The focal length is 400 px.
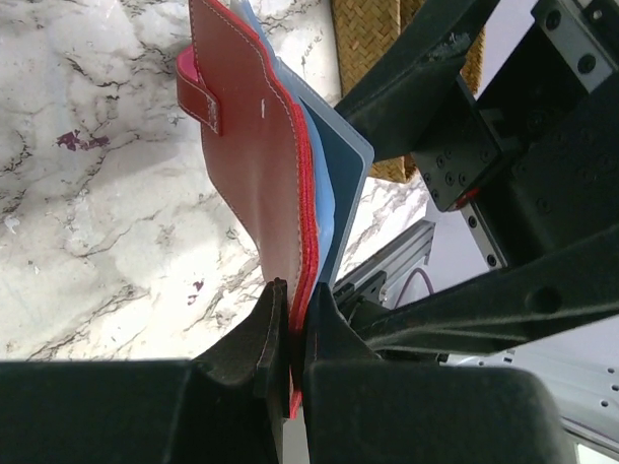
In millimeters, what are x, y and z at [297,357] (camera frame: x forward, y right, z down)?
(110, -3, 35)

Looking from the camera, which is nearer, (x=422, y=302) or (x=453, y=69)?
(x=422, y=302)

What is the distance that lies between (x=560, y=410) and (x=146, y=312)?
0.78m

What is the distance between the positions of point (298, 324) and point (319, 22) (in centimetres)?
29.6

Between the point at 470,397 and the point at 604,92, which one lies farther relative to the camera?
the point at 604,92

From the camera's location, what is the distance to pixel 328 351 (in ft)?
0.27

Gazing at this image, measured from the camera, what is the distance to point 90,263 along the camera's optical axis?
8.78 inches

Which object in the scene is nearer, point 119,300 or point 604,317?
point 604,317

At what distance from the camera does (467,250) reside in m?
0.74

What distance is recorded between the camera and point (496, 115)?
0.536 ft

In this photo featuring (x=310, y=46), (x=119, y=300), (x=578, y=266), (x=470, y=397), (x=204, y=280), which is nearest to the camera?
(x=470, y=397)

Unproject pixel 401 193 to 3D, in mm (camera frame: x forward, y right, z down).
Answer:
(598, 139, -58)

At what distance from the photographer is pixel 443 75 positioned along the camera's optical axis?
0.531ft

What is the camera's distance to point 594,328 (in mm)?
649

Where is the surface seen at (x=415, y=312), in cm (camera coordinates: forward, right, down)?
(13.4, 3.6, 2.7)

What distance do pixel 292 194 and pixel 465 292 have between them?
64 millimetres

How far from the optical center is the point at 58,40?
182 mm

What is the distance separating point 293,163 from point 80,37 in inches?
5.78

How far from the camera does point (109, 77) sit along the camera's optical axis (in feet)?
0.67

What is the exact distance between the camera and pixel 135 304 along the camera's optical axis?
256 millimetres

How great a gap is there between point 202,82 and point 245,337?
0.378 feet

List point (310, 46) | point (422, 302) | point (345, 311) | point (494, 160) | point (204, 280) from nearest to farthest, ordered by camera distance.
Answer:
point (422, 302), point (494, 160), point (204, 280), point (310, 46), point (345, 311)
